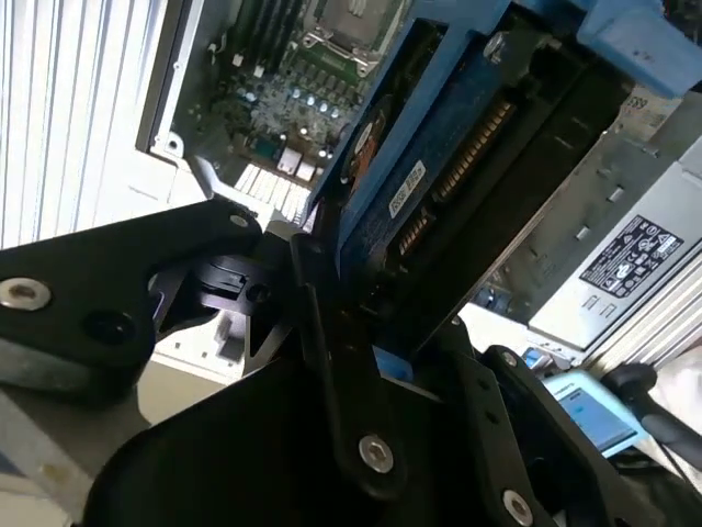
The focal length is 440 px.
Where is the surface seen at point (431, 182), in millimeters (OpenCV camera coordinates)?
(19, -18, 98)

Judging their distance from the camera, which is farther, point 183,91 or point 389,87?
point 183,91

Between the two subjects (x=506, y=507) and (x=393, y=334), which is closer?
(x=506, y=507)

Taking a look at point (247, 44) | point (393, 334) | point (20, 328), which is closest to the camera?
point (20, 328)

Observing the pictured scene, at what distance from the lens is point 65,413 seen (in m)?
0.06

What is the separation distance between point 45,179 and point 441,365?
0.55m

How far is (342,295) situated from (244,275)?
25 mm

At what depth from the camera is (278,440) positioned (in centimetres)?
6.9

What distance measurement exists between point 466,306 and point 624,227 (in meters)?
0.13

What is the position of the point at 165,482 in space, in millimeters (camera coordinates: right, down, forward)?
(-24, 29, 56)

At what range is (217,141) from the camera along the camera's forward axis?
14.47 inches

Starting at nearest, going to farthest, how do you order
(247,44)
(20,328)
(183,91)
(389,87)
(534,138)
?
(20,328)
(534,138)
(389,87)
(183,91)
(247,44)

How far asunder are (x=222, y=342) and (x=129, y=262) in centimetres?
56.2

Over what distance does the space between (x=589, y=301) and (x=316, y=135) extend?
11.68 inches

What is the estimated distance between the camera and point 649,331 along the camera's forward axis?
1.978ft

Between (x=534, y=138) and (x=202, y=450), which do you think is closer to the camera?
(x=202, y=450)

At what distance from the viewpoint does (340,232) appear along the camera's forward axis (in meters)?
0.13

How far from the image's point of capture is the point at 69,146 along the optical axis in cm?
47.2

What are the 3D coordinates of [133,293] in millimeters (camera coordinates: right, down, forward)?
(-38, 6, 75)

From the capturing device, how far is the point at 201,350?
63.4 centimetres

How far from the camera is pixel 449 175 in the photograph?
0.10 meters

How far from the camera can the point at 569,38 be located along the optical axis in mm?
82
